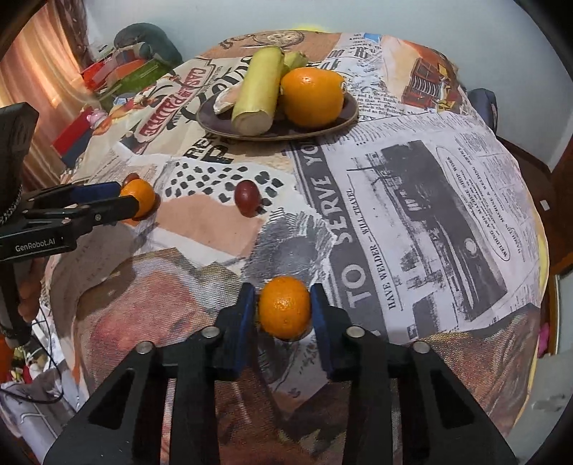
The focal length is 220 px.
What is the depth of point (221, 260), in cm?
14.7
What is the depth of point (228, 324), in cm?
8.4
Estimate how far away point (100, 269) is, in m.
0.151
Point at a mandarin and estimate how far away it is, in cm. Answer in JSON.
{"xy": [285, 308], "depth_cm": 10.5}
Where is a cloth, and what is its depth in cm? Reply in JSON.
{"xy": [412, 201], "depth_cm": 15.5}
